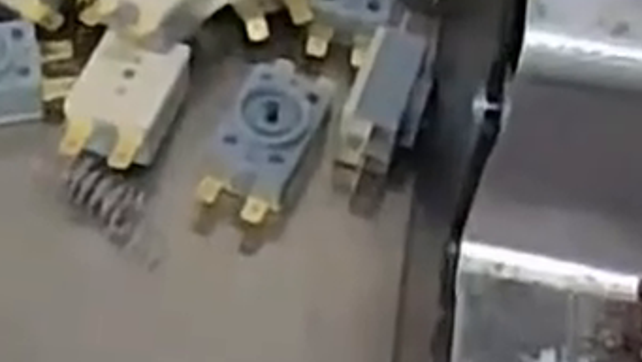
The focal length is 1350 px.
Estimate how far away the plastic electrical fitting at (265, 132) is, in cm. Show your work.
Opposite edges: (279, 59), (209, 205)
Actual size ≈ 4.8 cm
Size in pixels = √((279 - 209)² + (205 - 59)²) = 162 px
Depth = focal length · actual size / size in pixels = 1350 · 4.8 / 162 = 40.0 cm
